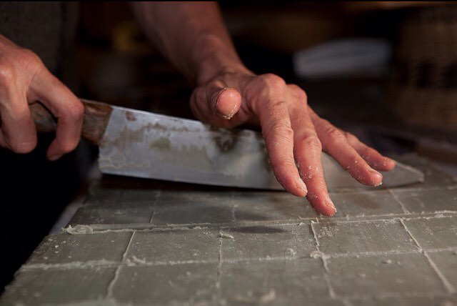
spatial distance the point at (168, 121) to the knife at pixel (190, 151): 0.032 m
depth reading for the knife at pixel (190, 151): 0.607 m
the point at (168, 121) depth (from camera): 0.603 m
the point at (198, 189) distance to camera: 0.633 m
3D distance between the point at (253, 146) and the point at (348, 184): 0.090 m
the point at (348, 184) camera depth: 0.613 m
